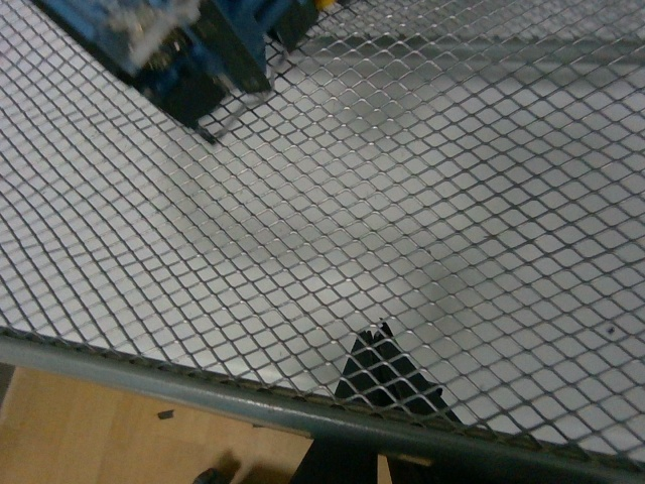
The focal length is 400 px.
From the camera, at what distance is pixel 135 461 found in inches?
35.55

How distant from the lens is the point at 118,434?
3.019ft

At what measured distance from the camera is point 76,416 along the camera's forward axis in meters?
0.937

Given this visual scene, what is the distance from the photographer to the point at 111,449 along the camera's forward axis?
91.6 cm

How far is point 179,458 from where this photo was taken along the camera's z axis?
2.922ft
